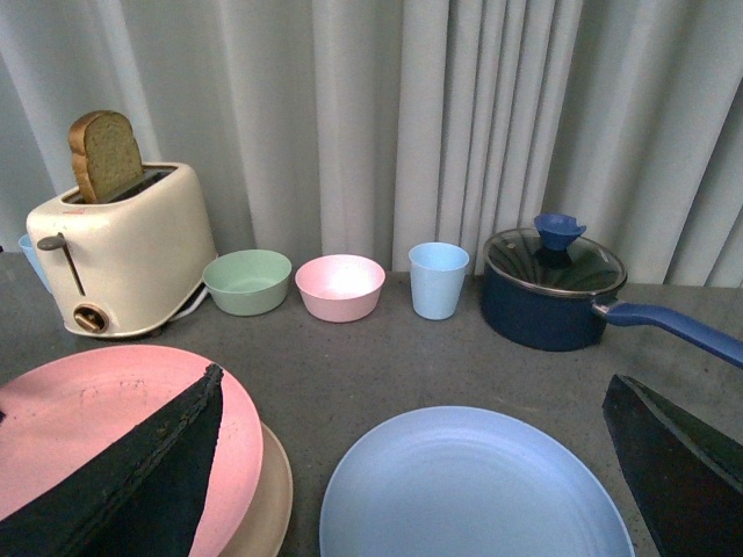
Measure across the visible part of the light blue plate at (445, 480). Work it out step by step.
Actual span: about 21.1 cm
Opposite edges: (330, 481), (597, 481)
Apparent span = 597 - 330 = 267 px
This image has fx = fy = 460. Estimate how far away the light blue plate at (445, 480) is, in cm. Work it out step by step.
Depth = focal length * actual span / apparent span = 460 * 21.1 / 267 = 36.4 cm
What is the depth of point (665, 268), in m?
0.680
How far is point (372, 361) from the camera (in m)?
0.530
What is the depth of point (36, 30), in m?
0.573
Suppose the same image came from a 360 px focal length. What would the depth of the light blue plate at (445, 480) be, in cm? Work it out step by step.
Depth = focal length * actual span / apparent span = 360 * 21.1 / 267 = 28.4 cm
